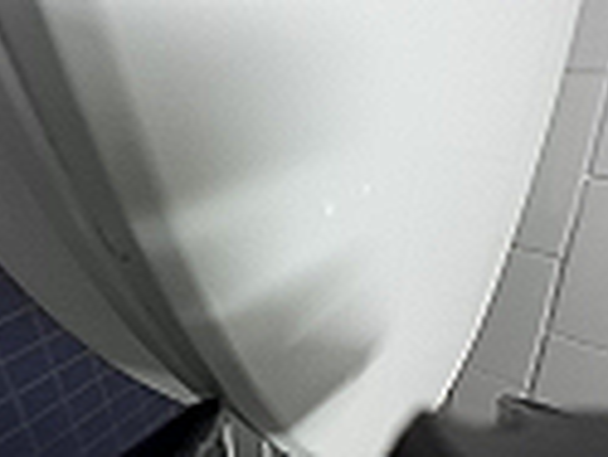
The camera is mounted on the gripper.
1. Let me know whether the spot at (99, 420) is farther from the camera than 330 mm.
yes
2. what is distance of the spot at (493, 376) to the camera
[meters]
Roughly 0.490 m from the viewpoint.
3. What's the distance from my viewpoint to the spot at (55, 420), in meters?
It's 0.573 m away.
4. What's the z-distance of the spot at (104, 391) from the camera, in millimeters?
630 mm.
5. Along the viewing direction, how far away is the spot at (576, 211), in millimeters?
390 mm.
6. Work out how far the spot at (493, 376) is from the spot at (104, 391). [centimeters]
Roughly 53.3 cm.
